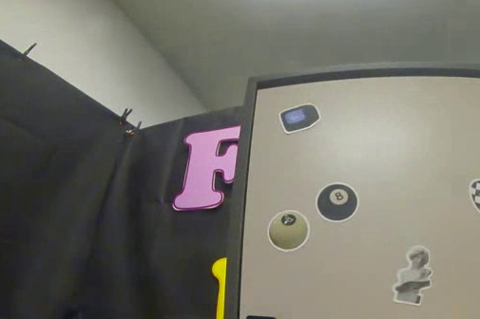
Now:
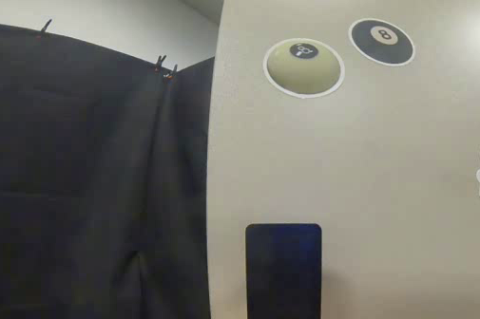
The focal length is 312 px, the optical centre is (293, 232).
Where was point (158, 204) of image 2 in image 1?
[101, 262]
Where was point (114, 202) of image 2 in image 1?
[61, 254]
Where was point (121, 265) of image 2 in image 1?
[61, 316]
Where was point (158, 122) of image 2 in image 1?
[112, 181]
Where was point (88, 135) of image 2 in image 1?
[48, 183]
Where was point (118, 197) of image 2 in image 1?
[65, 249]
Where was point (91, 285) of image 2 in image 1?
out of view
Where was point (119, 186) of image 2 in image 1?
[67, 239]
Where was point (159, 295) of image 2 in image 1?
out of view
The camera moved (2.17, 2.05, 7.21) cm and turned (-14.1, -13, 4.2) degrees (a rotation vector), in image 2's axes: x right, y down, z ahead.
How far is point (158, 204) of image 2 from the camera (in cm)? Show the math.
Match in image 1: (101, 262)
Lens distortion: too large to triangulate
Depth by eye ~ 92.4 cm
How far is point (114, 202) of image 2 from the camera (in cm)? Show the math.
Match in image 1: (61, 254)
Lens distortion: too large to triangulate
Depth by eye ~ 84.9 cm
